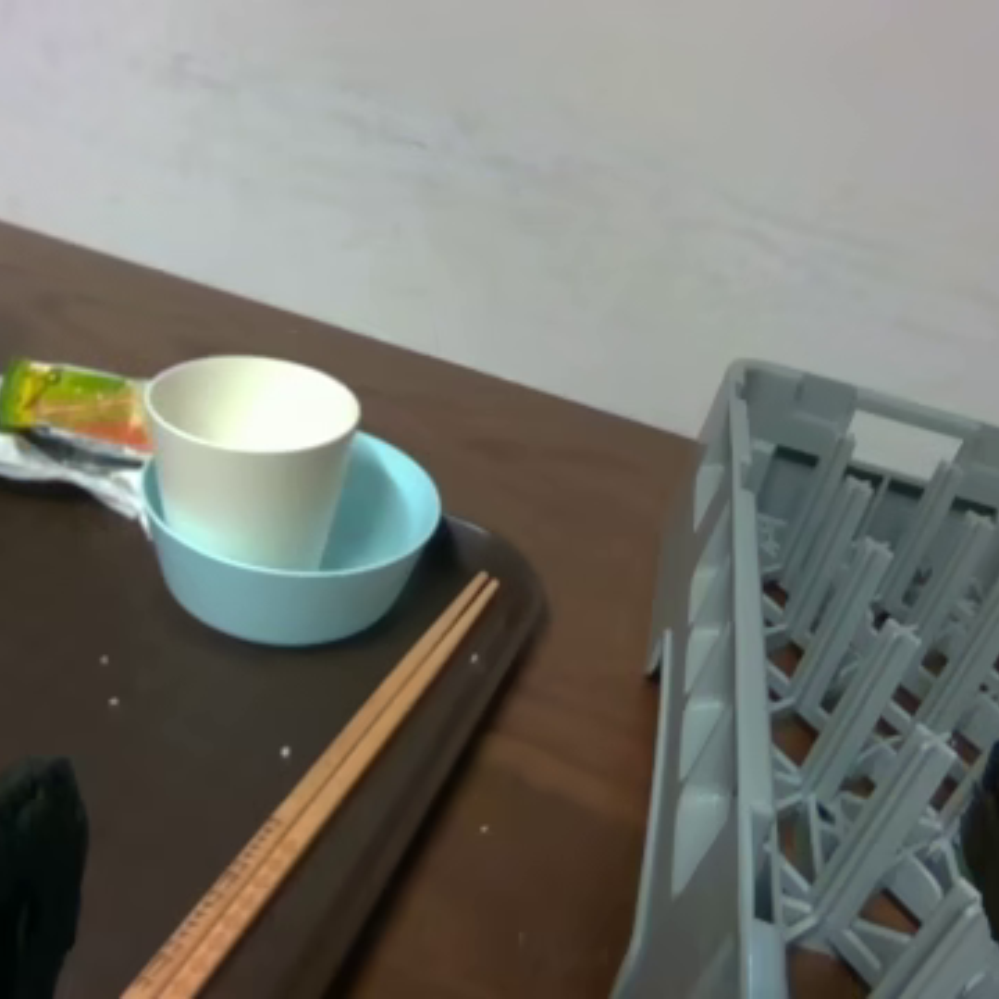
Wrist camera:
**By how much, and which way, is the light-blue bowl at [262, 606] off to the side of the gripper, in mm? Answer in JSON. Positive means right.**
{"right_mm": -92}

**Give me the side offset to the white cup at [251, 414], measured from the fingertips. Use mm. Answer in JSON. Positive means right.**
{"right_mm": -102}

